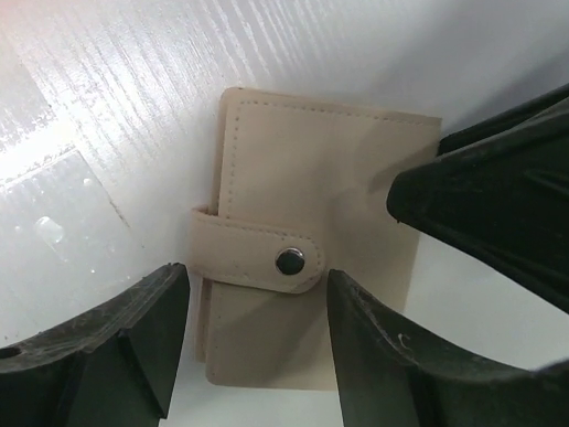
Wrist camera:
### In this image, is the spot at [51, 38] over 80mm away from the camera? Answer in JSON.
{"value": true}

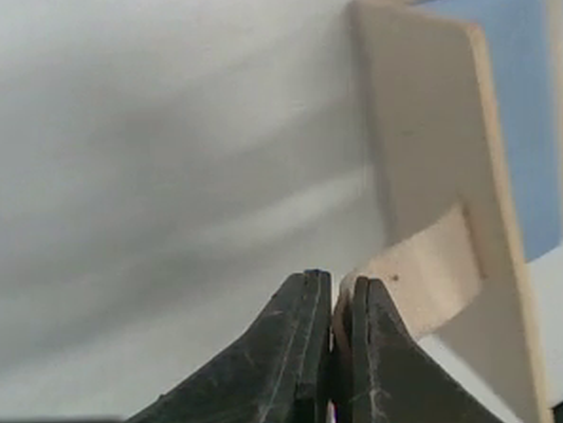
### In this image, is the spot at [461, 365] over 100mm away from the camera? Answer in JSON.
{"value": true}

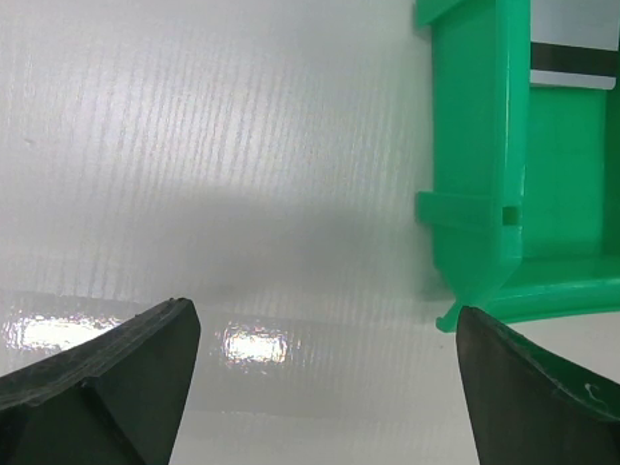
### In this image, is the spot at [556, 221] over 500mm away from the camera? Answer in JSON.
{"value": false}

